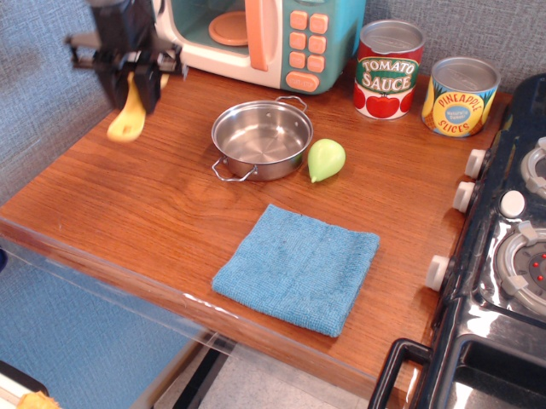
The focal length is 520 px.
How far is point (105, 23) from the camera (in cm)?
40.7
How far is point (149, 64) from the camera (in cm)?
43.3
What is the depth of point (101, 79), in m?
0.45
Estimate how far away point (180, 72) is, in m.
0.44
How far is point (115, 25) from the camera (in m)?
0.41
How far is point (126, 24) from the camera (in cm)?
40.5
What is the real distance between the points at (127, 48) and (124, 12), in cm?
3.1
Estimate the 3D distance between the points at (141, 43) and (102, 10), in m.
0.04
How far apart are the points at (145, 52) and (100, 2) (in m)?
0.05
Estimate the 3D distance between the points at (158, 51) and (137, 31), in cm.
2.3
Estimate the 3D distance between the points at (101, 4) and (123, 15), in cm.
1.9
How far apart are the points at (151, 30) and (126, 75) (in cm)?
5.3
